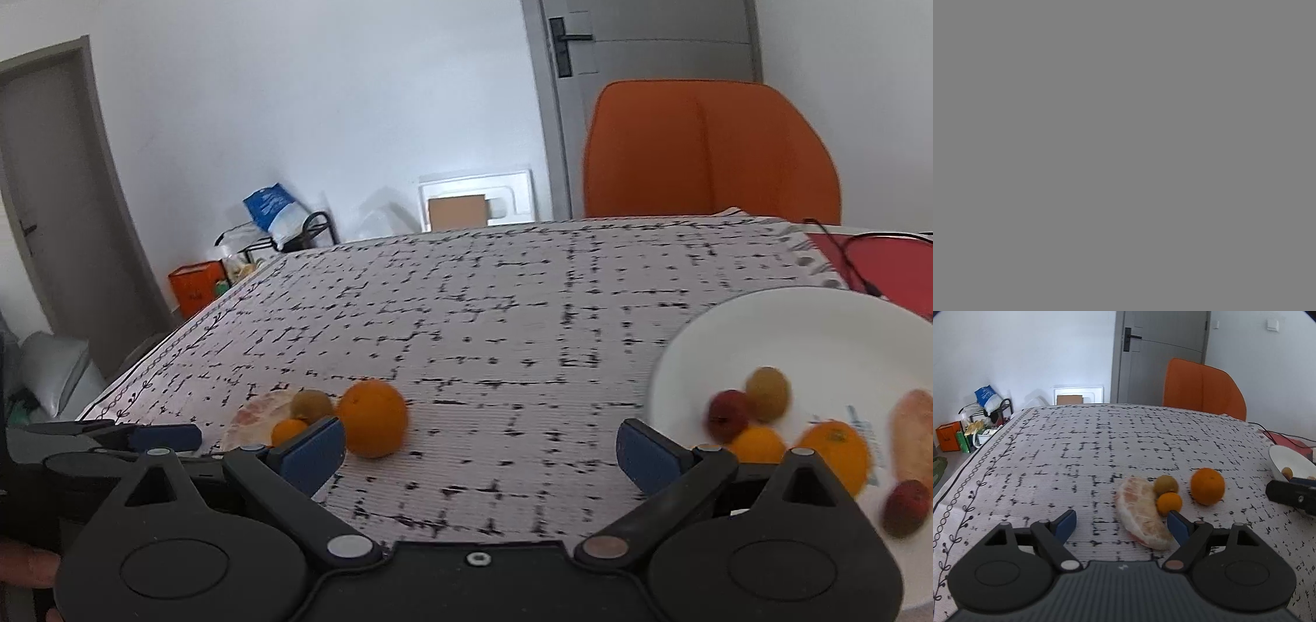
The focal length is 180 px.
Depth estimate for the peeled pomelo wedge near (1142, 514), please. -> 5.9 inches
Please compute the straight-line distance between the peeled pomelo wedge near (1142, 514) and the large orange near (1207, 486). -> 3.0 inches
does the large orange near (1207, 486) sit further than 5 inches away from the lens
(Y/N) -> Y
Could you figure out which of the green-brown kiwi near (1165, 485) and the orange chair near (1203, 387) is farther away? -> the orange chair
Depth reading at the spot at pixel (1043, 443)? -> 10.4 inches
